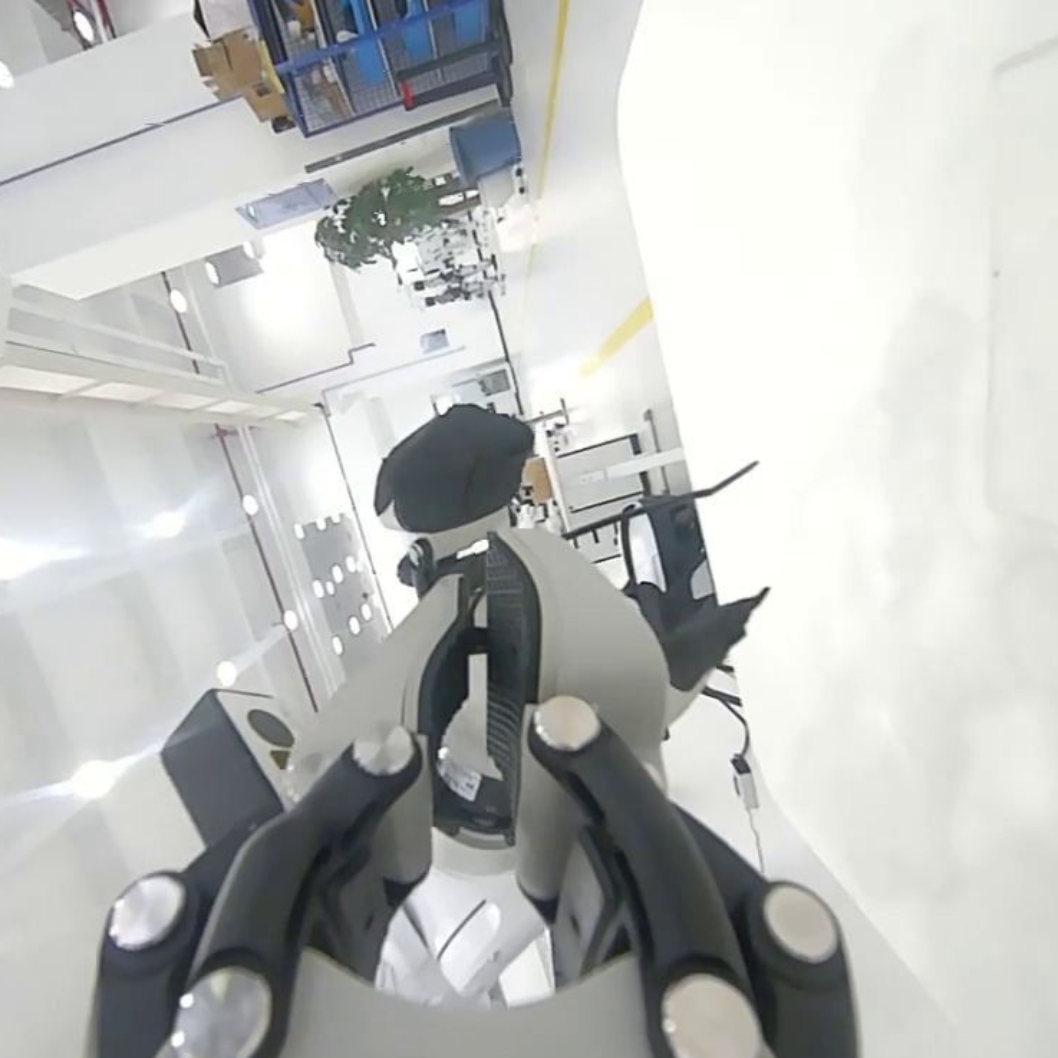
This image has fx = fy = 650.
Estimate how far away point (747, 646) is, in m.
0.50
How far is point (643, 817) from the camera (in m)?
0.08
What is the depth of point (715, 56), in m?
0.32
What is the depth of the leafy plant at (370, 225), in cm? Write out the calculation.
Physical size ≈ 108.5 cm
Endpoints: (327, 255), (432, 185)
Size in the image = sqrt((432 - 327)^2 + (255 - 185)^2) = 126 px
Distance = focal length * physical size / size in the image = 650 * 108.5 / 126 = 559.7 cm
